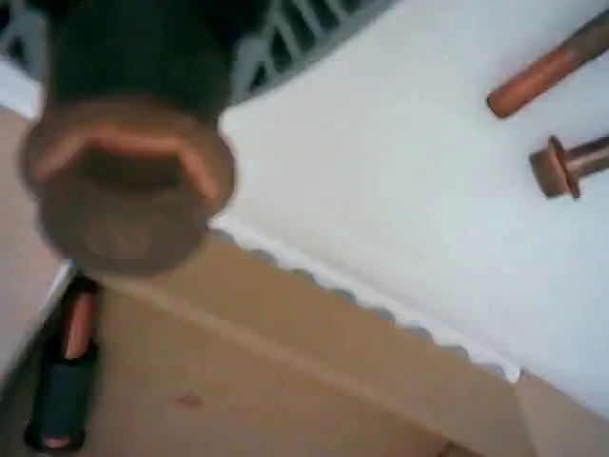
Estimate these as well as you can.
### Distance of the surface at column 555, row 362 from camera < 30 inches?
yep

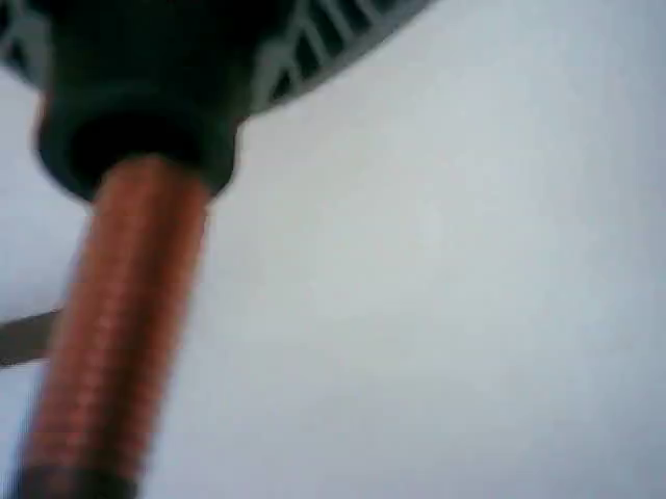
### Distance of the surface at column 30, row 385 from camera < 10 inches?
yep

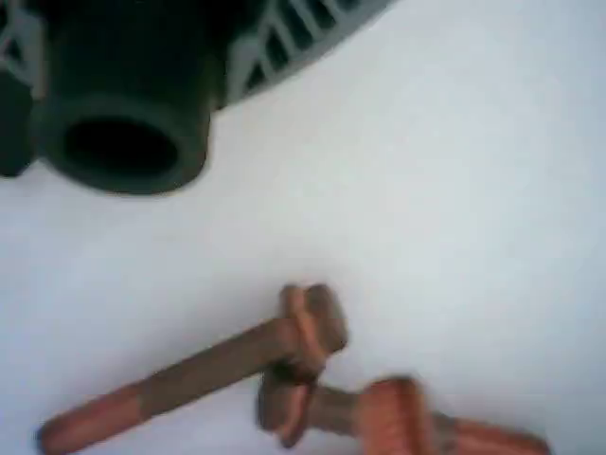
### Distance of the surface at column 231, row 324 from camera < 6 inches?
nope

